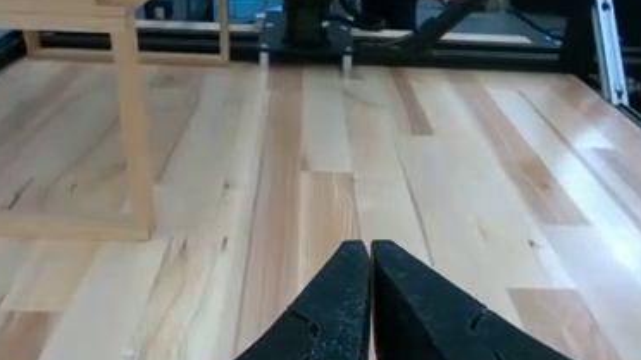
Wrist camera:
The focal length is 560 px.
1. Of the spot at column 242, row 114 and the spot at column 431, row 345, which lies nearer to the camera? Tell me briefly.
Pretty sure it's the spot at column 431, row 345.
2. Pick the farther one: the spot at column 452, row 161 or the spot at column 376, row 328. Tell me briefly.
My answer is the spot at column 452, row 161.
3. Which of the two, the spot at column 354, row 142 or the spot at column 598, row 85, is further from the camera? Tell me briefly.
The spot at column 598, row 85 is farther.
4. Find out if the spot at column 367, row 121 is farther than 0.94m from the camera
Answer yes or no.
no
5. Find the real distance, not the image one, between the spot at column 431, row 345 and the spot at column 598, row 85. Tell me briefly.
Looks like 0.772m.
